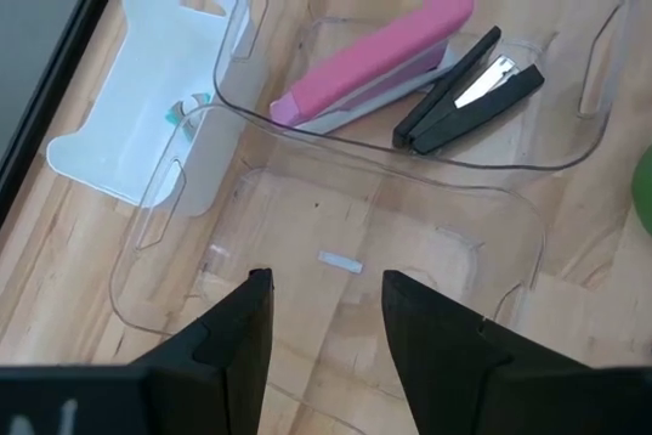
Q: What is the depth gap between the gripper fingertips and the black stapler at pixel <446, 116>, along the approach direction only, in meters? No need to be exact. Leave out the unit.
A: 0.25
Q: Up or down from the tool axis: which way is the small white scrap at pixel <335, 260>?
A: down
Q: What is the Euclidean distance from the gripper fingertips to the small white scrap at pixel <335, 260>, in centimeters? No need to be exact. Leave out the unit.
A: 25
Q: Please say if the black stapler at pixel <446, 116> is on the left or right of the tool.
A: right
